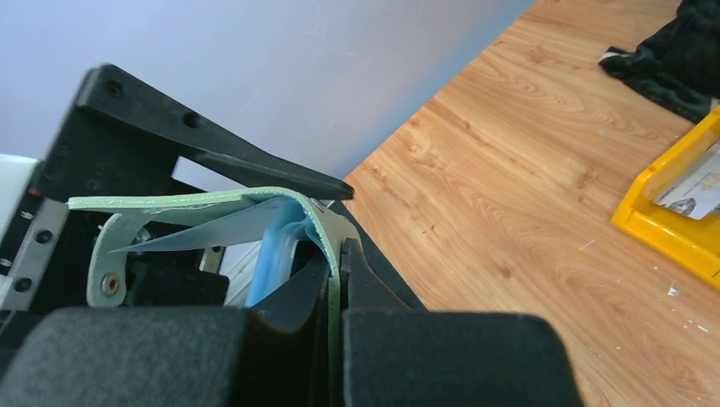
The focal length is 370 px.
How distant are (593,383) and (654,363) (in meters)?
0.062

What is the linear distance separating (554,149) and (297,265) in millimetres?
535

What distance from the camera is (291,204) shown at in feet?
0.389

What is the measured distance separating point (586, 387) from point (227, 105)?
59.2 cm

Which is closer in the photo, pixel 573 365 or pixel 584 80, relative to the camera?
pixel 573 365

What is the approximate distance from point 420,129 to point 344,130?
144 mm

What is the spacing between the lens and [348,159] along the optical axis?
2.417 ft

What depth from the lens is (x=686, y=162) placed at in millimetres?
411

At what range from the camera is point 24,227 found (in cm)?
14.5

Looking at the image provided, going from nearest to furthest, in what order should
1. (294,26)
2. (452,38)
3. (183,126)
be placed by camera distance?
(183,126) → (294,26) → (452,38)

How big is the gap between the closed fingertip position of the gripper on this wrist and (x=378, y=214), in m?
0.495

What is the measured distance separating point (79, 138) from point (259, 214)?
0.301 feet

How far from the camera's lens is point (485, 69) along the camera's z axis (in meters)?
0.679

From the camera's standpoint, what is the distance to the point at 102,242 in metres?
0.156

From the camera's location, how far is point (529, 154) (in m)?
0.555

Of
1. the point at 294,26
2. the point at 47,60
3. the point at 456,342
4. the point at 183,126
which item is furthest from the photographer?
the point at 294,26

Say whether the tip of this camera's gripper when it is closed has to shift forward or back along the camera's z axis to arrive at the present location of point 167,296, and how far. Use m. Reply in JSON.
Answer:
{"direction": "forward", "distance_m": 0.032}

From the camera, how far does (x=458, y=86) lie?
0.693 metres

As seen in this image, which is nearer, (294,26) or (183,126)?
(183,126)

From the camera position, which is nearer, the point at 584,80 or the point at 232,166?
the point at 232,166

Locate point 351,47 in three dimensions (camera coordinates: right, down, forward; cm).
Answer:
(-0.8, -25.5, 60.5)

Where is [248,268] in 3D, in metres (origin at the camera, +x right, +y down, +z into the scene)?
(-0.215, 0.133, 0.723)

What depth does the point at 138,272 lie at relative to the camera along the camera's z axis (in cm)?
17.2

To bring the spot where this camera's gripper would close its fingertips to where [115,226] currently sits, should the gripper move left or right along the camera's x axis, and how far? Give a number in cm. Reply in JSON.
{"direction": "left", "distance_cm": 9.5}

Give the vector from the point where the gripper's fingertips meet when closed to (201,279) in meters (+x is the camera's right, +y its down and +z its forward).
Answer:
(-0.076, 0.022, 0.044)

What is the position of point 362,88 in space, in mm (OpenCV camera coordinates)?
(10, -203, 658)

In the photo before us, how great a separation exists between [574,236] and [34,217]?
0.527m
